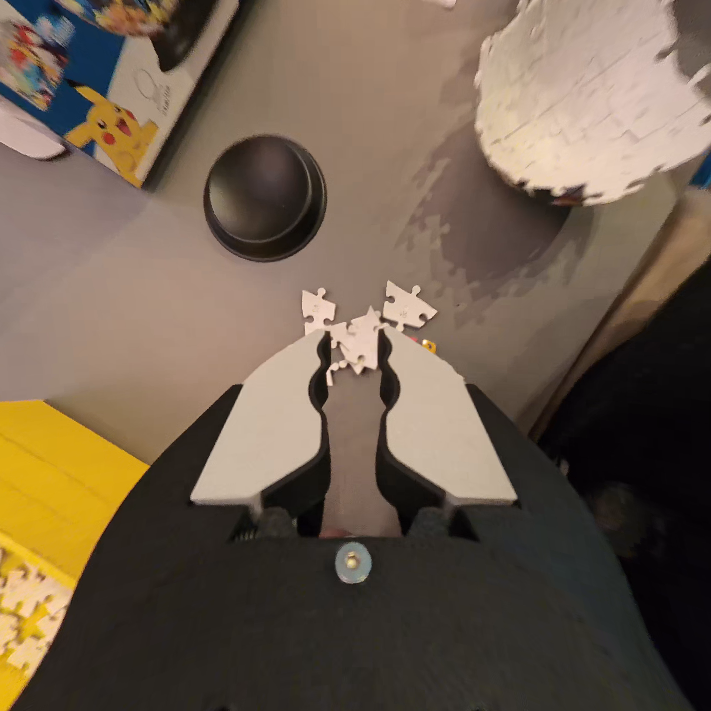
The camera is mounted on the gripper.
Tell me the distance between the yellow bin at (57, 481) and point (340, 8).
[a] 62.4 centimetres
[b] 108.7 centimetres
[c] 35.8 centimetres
[c] 35.8 centimetres
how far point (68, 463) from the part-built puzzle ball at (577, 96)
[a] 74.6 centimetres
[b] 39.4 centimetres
[b] 39.4 centimetres
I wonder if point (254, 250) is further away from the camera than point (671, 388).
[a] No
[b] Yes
[b] Yes
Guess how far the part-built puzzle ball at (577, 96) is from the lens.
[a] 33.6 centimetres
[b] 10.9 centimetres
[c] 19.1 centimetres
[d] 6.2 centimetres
[c] 19.1 centimetres
